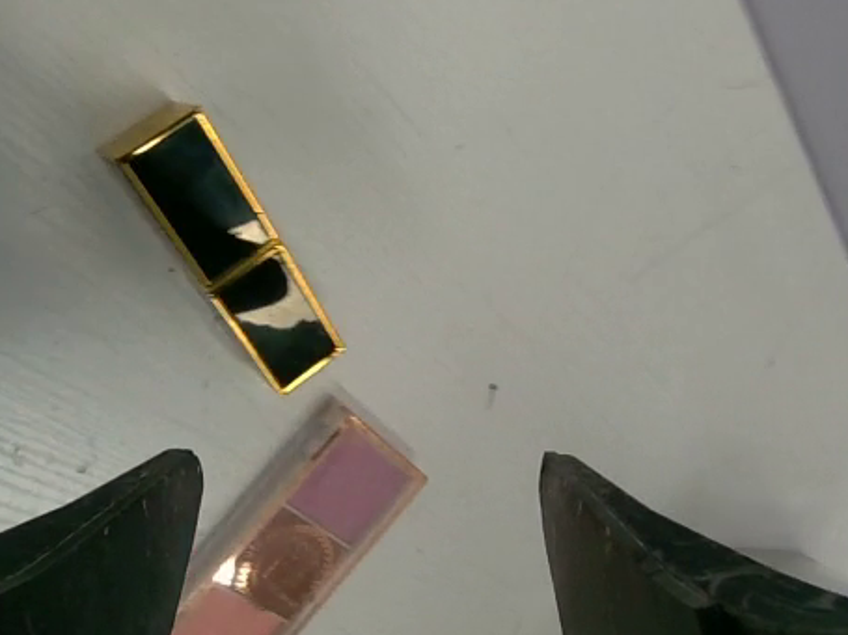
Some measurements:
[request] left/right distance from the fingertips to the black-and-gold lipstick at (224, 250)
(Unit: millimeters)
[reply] 36 millimeters to the left
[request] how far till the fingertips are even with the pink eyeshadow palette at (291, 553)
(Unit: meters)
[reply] about 0.027 meters
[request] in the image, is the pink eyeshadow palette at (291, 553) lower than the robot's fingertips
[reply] yes
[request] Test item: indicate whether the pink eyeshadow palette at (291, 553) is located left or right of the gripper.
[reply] left
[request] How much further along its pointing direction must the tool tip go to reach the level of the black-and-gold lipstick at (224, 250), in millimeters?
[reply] about 56 millimeters
